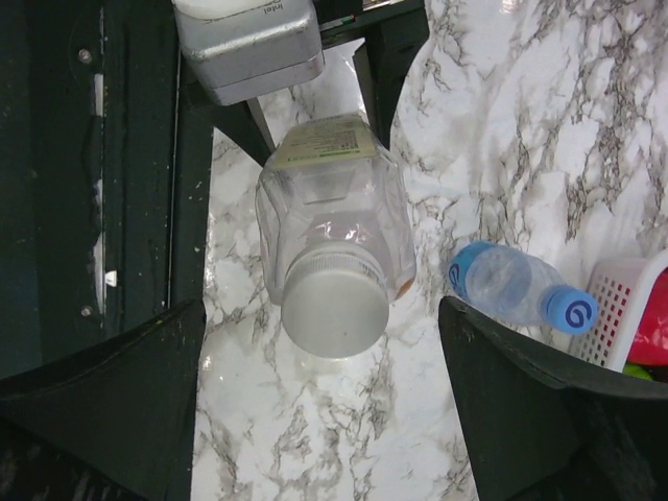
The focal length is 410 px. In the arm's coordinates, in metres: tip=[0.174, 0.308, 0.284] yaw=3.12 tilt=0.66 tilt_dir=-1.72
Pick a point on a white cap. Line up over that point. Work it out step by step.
White cap: at (335, 305)
Going straight down, the gripper lands at: (320, 306)
Offset right in the image ≈ 0.005 m
Offset up in the image ≈ 0.001 m
Image right, in the arm's axes = (cos(yaw), sin(yaw)) = (cos(3.12), sin(3.12)) = (-1.000, 0.022)
Image up, in the arm's axes = (-sin(yaw), cos(yaw)) = (-0.022, -1.000)
Move = offset right · image right + offset up · image up = 0.005 · (-1.000, 0.022) + 0.001 · (-0.022, -1.000) = (-0.005, -0.001) m
Goal = tip + move = (0.174, 0.308) + (-0.005, -0.001) = (0.169, 0.307) m
Length of the move = √((-0.005)² + (-0.001)²) = 0.005 m
Lined up before moving (within 0.02 m)? 0.005 < 0.02, so yes
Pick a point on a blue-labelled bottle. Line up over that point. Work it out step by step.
Blue-labelled bottle: at (504, 282)
Going straight down, the gripper lands at: (320, 306)
Offset right in the image ≈ 0.156 m
Offset up in the image ≈ -0.042 m (measured in the arm's xy plane; from this camera angle, the point appears above the landing spot)
Image right, in the arm's axes = (cos(yaw), sin(yaw)) = (cos(3.12), sin(3.12)) = (-1.000, 0.022)
Image up, in the arm's axes = (-sin(yaw), cos(yaw)) = (-0.022, -1.000)
Move = offset right · image right + offset up · image up = 0.156 · (-1.000, 0.022) + (-0.042) · (-0.022, -1.000) = (-0.155, 0.045) m
Goal = tip + move = (0.174, 0.308) + (-0.155, 0.045) = (0.019, 0.353) m
Length of the move = √((-0.155)² + 0.045²) = 0.161 m
Lined up before moving (within 0.02 m)? 0.161 ≥ 0.02, so no
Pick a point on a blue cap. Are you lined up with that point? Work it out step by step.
Blue cap: at (569, 308)
Going straight down, the gripper lands at: (320, 306)
Offset right in the image ≈ 0.174 m
Offset up in the image ≈ -0.045 m
Image right, in the arm's axes = (cos(yaw), sin(yaw)) = (cos(3.12), sin(3.12)) = (-1.000, 0.022)
Image up, in the arm's axes = (-sin(yaw), cos(yaw)) = (-0.022, -1.000)
Move = offset right · image right + offset up · image up = 0.174 · (-1.000, 0.022) + (-0.045) · (-0.022, -1.000) = (-0.173, 0.049) m
Goal = tip + move = (0.174, 0.308) + (-0.173, 0.049) = (0.001, 0.357) m
Length of the move = √((-0.173)² + 0.049²) = 0.180 m
Lined up (within 0.02 m)? 0.180 ≥ 0.02, so no
